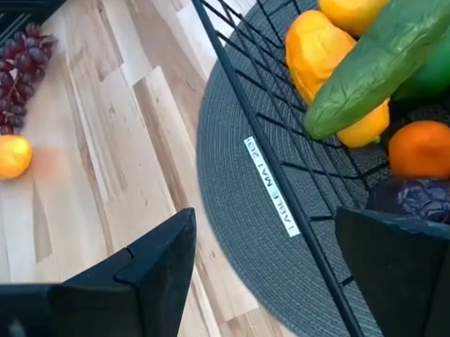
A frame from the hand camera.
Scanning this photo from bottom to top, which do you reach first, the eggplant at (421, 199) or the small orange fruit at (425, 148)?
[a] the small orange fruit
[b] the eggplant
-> b
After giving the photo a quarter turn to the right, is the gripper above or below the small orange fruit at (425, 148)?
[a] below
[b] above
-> b
